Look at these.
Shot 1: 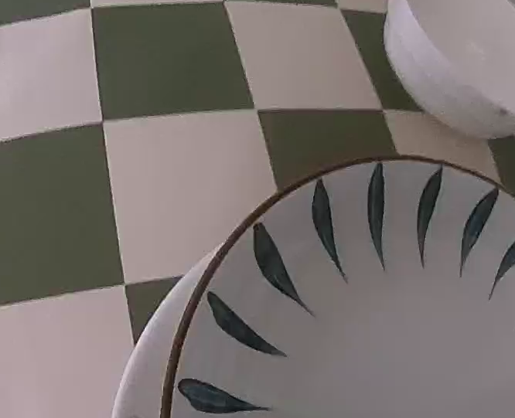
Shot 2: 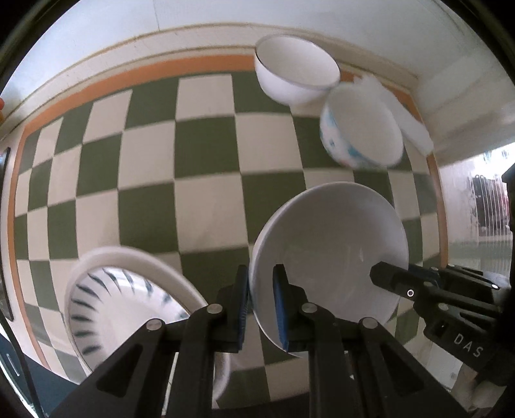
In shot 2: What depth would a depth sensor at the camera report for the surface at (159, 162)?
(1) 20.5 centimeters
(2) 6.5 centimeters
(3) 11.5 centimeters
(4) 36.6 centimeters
(1)
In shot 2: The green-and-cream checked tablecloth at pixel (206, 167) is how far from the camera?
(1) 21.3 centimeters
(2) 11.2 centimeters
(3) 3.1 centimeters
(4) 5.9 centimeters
(1)
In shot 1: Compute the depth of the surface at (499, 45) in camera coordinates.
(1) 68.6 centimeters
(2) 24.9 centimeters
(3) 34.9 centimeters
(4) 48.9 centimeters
(2)
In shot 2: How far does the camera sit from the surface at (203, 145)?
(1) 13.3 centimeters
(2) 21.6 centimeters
(2)
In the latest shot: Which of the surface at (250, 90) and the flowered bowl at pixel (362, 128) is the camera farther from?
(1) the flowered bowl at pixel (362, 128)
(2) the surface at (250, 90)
(2)
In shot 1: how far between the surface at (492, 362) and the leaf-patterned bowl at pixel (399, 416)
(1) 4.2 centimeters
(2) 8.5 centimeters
(1)
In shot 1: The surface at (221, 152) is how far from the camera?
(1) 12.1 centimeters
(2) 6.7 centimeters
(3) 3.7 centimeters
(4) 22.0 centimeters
(4)
